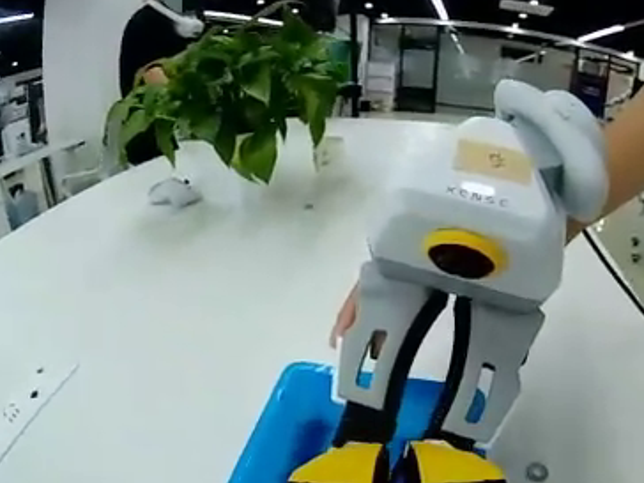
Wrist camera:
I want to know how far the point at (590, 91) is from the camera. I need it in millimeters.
about 4585 millimeters

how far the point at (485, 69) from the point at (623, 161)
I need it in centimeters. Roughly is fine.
about 637 centimeters

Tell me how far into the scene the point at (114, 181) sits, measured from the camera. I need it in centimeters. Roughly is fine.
about 94 centimeters

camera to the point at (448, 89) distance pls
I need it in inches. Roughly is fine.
about 225 inches

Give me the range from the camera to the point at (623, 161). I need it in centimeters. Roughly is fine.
about 19 centimeters

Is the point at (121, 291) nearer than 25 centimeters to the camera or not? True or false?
false

